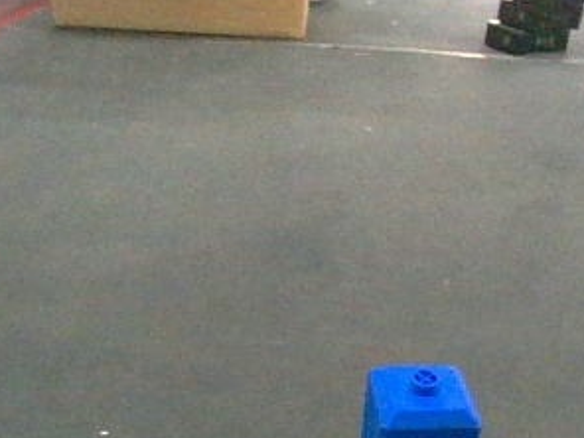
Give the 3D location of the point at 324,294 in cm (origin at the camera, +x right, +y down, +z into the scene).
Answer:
(2.4, 5.7, 58.7)

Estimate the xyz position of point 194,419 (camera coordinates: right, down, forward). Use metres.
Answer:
(-0.055, 0.113, 0.439)

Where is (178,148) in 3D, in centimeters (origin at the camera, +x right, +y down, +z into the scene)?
(-12.3, -7.4, 88.5)

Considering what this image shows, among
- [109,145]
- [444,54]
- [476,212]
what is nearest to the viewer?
[476,212]

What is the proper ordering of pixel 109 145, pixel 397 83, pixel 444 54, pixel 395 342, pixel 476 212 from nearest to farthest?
pixel 395 342, pixel 476 212, pixel 109 145, pixel 397 83, pixel 444 54

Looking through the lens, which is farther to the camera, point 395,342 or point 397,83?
point 397,83

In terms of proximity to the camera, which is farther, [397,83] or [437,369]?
[397,83]

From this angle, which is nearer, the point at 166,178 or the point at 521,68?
the point at 166,178

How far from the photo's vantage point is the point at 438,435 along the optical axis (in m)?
0.333

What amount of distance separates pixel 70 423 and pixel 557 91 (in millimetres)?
972

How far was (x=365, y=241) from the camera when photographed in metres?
0.677

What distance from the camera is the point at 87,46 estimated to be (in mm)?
1354

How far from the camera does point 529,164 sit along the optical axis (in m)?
0.895

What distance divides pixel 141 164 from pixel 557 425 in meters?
0.530

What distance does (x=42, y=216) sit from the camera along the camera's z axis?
2.318 ft

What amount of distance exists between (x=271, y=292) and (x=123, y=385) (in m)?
0.151

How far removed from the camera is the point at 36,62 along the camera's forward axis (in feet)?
4.050

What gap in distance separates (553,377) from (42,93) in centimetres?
80.9

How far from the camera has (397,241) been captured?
0.679 meters

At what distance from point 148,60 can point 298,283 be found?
0.770 m

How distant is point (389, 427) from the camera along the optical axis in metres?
0.331

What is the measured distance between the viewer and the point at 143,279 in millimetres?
598

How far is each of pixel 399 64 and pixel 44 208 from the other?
76.3 centimetres
